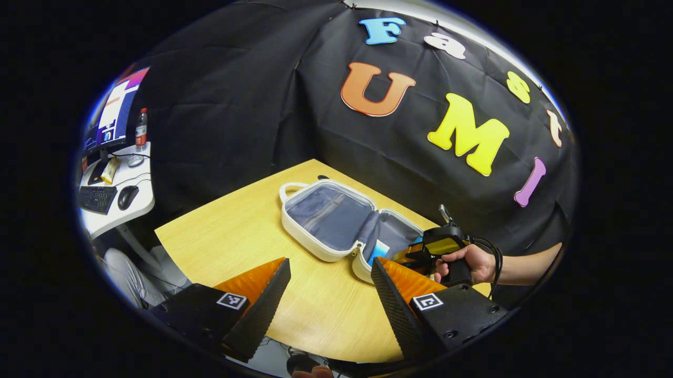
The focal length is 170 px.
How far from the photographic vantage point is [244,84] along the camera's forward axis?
0.47 meters

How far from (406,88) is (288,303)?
32.31 inches

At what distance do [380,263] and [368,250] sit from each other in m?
0.26

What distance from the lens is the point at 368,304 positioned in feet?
0.88

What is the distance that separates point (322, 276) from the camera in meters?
0.30

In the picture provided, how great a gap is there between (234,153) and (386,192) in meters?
0.73

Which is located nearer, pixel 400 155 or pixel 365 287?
pixel 365 287

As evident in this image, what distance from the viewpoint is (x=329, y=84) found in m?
0.58

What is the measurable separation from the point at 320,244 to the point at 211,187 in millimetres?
719

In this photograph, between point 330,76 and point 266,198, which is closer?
point 266,198

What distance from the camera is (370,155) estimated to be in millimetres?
671

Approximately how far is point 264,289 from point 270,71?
80.1 centimetres

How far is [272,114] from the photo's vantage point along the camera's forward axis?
0.64 metres

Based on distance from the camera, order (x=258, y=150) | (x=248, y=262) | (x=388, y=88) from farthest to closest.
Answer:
(x=258, y=150) > (x=388, y=88) > (x=248, y=262)

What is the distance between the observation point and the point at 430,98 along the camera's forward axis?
47.6 cm

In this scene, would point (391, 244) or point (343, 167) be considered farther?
point (343, 167)

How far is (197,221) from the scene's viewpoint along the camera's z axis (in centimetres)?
28.0

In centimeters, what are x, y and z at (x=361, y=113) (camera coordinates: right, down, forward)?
(10.4, -36.0, 60.7)

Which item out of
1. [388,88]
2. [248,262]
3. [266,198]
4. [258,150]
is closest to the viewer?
[248,262]

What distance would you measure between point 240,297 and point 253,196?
40.6 cm

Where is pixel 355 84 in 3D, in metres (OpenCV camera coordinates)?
(0.082, -0.501, 0.559)

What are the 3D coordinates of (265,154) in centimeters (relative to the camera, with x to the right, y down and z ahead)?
(-34.7, -20.4, 75.7)

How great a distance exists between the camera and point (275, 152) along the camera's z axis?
0.79 meters
